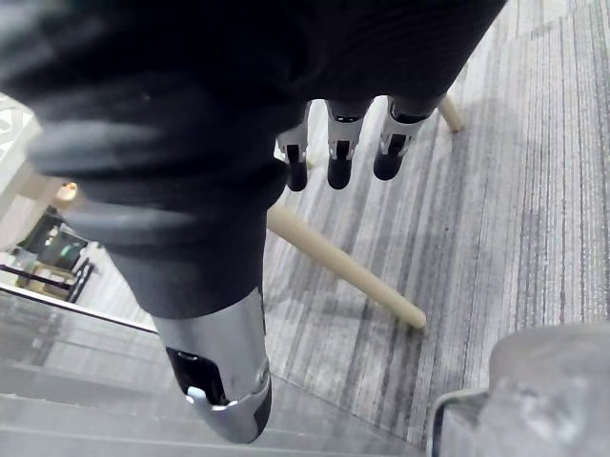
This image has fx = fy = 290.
Q1. What's the z-distance of pixel (538, 296) from the camera? Give it in mm.
A1. 366 mm

Q2. What's the z-distance of pixel (406, 85) from the camera? Give it in mm.
A2. 71 mm

Q3. What's the z-distance of pixel (543, 315) from the camera? Give it in mm.
A3. 350 mm

Q4. What's the z-distance of pixel (218, 389) from the camera? Give it in mm.
A4. 65 mm

